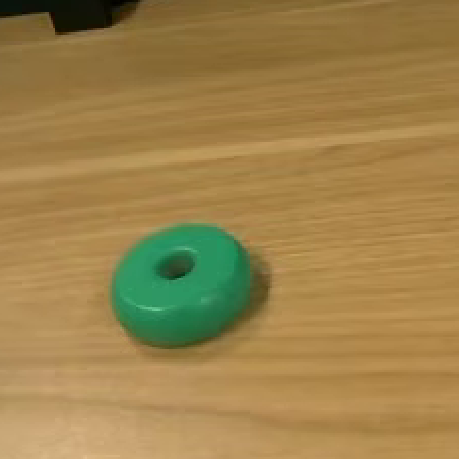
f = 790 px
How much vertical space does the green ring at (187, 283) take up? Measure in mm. approximately 20 mm
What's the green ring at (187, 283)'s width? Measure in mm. approximately 56 mm
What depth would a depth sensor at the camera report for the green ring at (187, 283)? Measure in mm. approximately 312 mm
